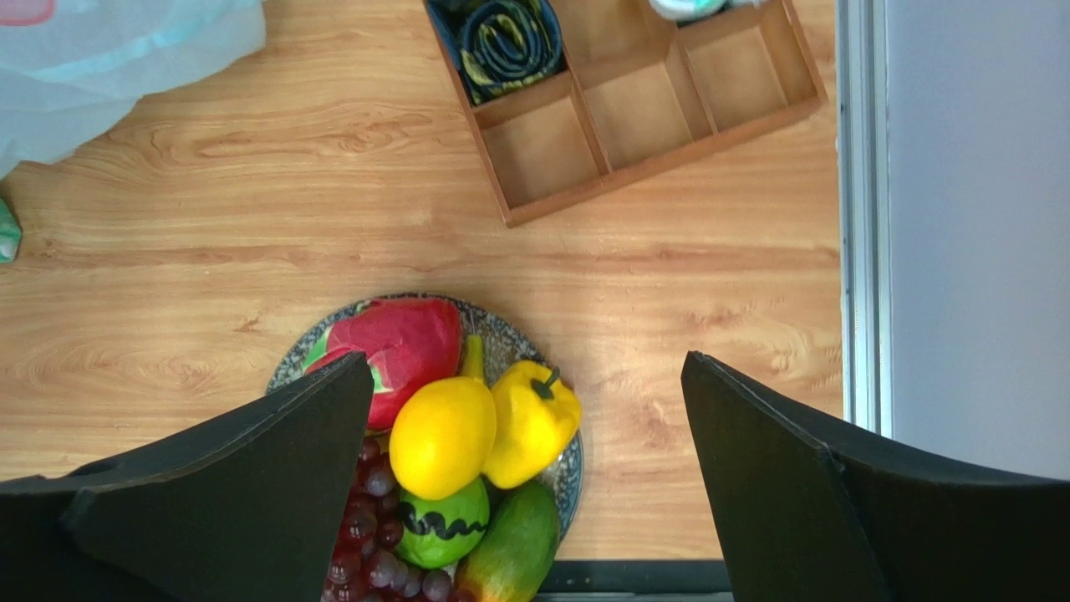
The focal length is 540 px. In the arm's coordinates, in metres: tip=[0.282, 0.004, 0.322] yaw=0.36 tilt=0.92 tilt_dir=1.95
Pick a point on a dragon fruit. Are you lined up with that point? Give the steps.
Dragon fruit: pixel (395, 345)
Where the gripper would land if lowered straight down: (537, 332)
Error right in the image: about -0.095 m
Error up in the image: about -0.006 m
Image right, in the arm's axes = (cos(yaw), sin(yaw)) = (cos(0.36), sin(0.36)) = (0.936, 0.352)
Image up, in the arm's axes = (-sin(yaw), cos(yaw)) = (-0.352, 0.936)
Move = error right * image right + error up * image up = -0.095 * (0.936, 0.352) + (-0.006) * (-0.352, 0.936) = (-0.087, -0.039) m
New position = tip + move = (0.282, 0.004) + (-0.087, -0.039) = (0.195, -0.035) m
Length of the move = sqrt((-0.087)^2 + (-0.039)^2) = 0.095 m
Lined up (within 0.02 m)? 0.095 >= 0.02, so no
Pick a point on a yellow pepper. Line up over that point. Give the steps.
Yellow pepper: pixel (534, 420)
Where the gripper would land if lowered straight down: (537, 332)
Error right in the image: about -0.002 m
Error up in the image: about -0.060 m
Image right, in the arm's axes = (cos(yaw), sin(yaw)) = (cos(0.36), sin(0.36)) = (0.936, 0.352)
Image up, in the arm's axes = (-sin(yaw), cos(yaw)) = (-0.352, 0.936)
Move = error right * image right + error up * image up = -0.002 * (0.936, 0.352) + (-0.060) * (-0.352, 0.936) = (0.019, -0.057) m
New position = tip + move = (0.282, 0.004) + (0.019, -0.057) = (0.301, -0.053) m
Length of the move = sqrt(0.019^2 + (-0.057)^2) = 0.060 m
Lined up already (within 0.02 m)? 0.060 >= 0.02, so no
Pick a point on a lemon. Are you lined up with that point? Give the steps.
Lemon: pixel (440, 436)
Where the gripper would land if lowered straight down: (537, 332)
Error right in the image: about -0.061 m
Error up in the image: about -0.062 m
Image right, in the arm's axes = (cos(yaw), sin(yaw)) = (cos(0.36), sin(0.36)) = (0.936, 0.352)
Image up, in the arm's axes = (-sin(yaw), cos(yaw)) = (-0.352, 0.936)
Move = error right * image right + error up * image up = -0.061 * (0.936, 0.352) + (-0.062) * (-0.352, 0.936) = (-0.035, -0.080) m
New position = tip + move = (0.282, 0.004) + (-0.035, -0.080) = (0.247, -0.076) m
Length of the move = sqrt((-0.035)^2 + (-0.080)^2) = 0.087 m
Lined up (within 0.02 m)? 0.087 >= 0.02, so no
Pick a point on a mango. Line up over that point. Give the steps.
Mango: pixel (509, 552)
Where the gripper would land if lowered straight down: (537, 332)
Error right in the image: about -0.021 m
Error up in the image: about -0.160 m
Image right, in the arm's axes = (cos(yaw), sin(yaw)) = (cos(0.36), sin(0.36)) = (0.936, 0.352)
Image up, in the arm's axes = (-sin(yaw), cos(yaw)) = (-0.352, 0.936)
Move = error right * image right + error up * image up = -0.021 * (0.936, 0.352) + (-0.160) * (-0.352, 0.936) = (0.037, -0.157) m
New position = tip + move = (0.282, 0.004) + (0.037, -0.157) = (0.319, -0.153) m
Length of the move = sqrt(0.037^2 + (-0.157)^2) = 0.161 m
Lined up already (within 0.02 m)? 0.161 >= 0.02, so no
